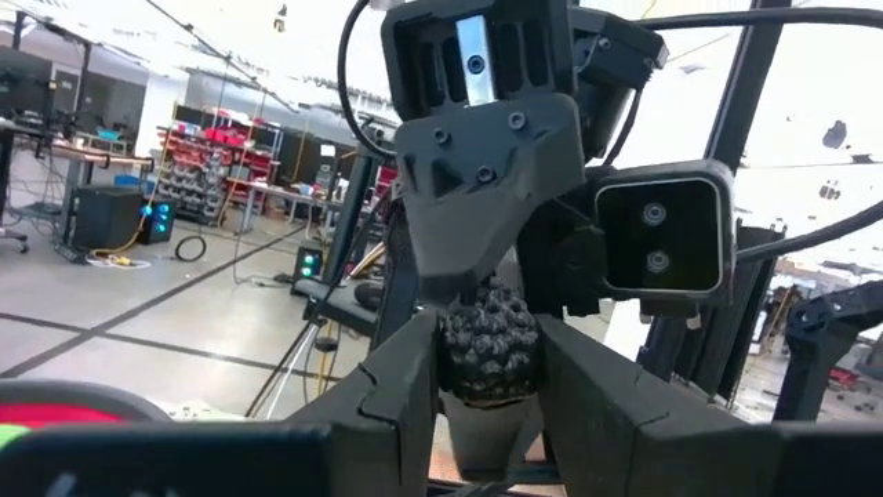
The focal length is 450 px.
What gripper opening do I need for the small dark bumpy berry near (489, 356)?
Answer:
0.020 m
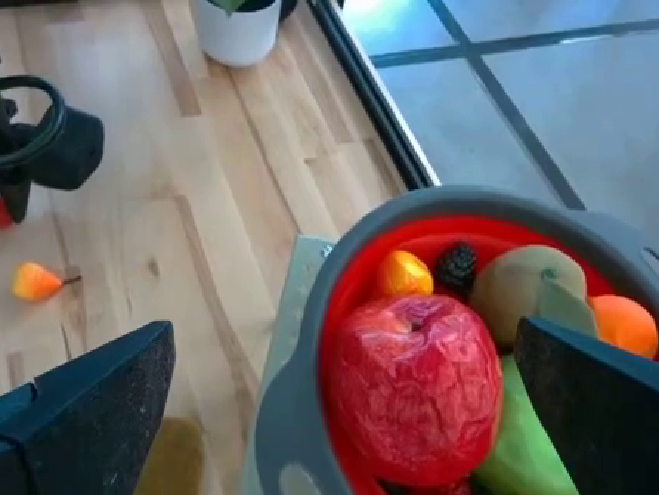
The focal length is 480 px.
What gripper opening do I need for the red apple near (414, 370)?
Answer:
0.068 m
